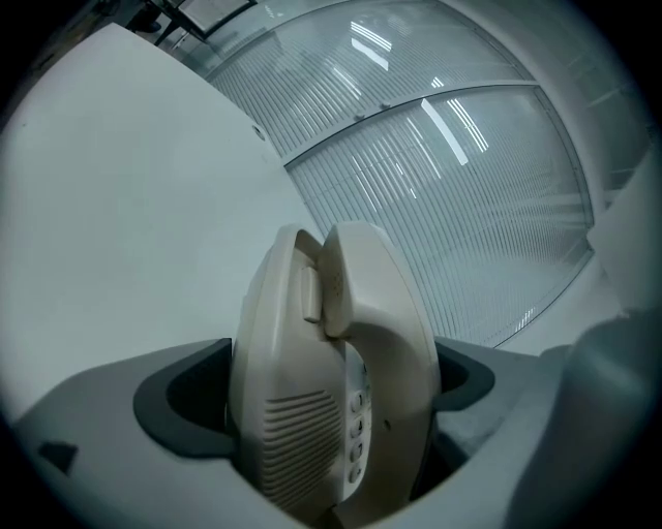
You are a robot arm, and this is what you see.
From the lens, the spot at (x=378, y=141) is about 46.0 cm away.
Looking at the spot at (x=305, y=134) and the spot at (x=192, y=253), what sits nearer the lens is the spot at (x=192, y=253).
A string stretched from the spot at (x=231, y=224) to the spot at (x=464, y=218) would measure 67.8 cm.
In the real scene, the spot at (x=378, y=141) and the spot at (x=305, y=134) are separated by 26.5 cm, point to point.
